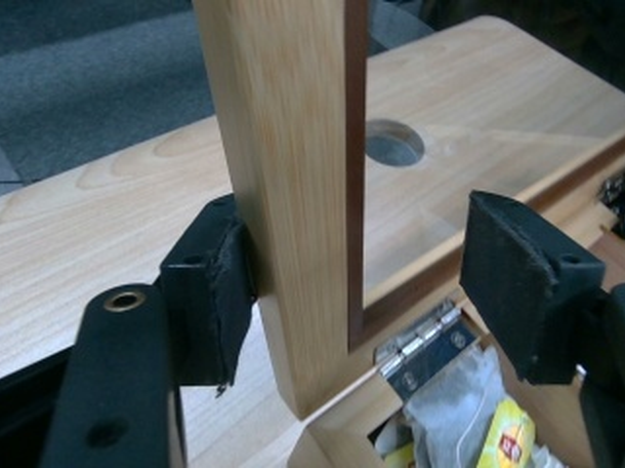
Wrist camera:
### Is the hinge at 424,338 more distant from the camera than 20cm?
no

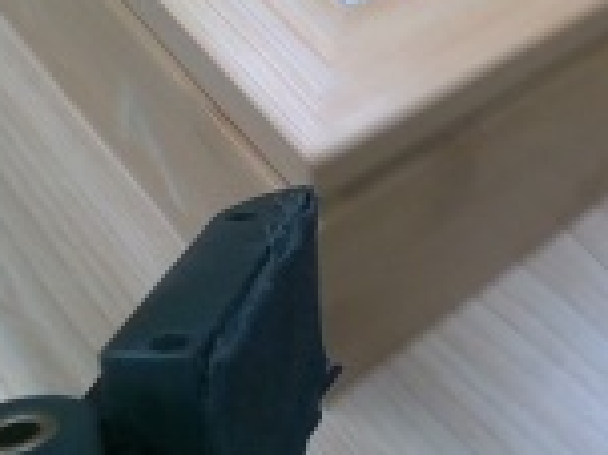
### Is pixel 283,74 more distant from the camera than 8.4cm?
yes

